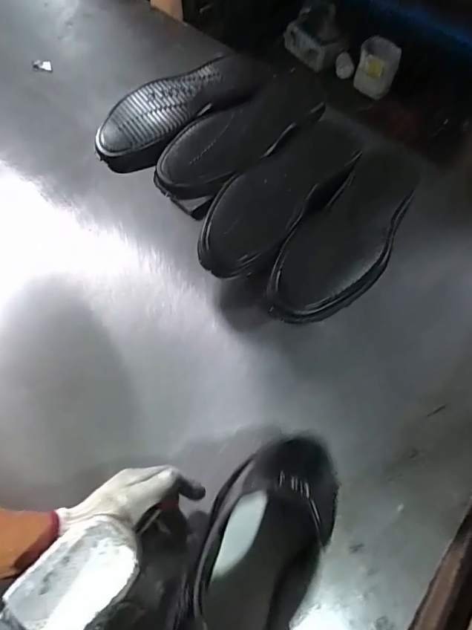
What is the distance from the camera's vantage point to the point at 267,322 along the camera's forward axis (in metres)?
0.623

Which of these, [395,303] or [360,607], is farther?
[395,303]

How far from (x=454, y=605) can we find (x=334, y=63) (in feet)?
7.870

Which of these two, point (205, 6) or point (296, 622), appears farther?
point (205, 6)

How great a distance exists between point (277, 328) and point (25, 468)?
1.259 ft

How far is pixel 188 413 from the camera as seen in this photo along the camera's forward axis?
573mm

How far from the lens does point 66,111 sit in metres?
0.847

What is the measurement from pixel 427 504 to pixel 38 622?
0.451 meters

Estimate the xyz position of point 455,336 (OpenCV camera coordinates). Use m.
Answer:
(0.341, 0.033, 0.641)

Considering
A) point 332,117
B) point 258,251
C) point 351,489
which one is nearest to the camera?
point 258,251

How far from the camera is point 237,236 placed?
18.59 inches

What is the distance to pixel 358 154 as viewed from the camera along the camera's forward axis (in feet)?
1.735

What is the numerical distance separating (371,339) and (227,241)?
285mm

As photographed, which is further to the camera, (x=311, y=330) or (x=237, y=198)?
(x=311, y=330)

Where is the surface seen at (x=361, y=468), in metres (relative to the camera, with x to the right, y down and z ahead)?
(0.165, 0.201, 0.540)

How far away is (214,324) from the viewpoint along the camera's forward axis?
627mm

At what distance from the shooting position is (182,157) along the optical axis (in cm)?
51.6

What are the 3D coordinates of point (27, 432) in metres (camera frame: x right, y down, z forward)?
(-0.274, 0.153, 0.540)

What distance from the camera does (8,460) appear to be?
0.523 metres

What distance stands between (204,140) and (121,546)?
1.501ft

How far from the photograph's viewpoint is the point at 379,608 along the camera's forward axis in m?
0.466

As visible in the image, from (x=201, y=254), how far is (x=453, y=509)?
0.452 m

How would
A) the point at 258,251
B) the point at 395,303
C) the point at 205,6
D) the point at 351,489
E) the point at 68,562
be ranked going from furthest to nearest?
the point at 205,6 → the point at 395,303 → the point at 351,489 → the point at 258,251 → the point at 68,562
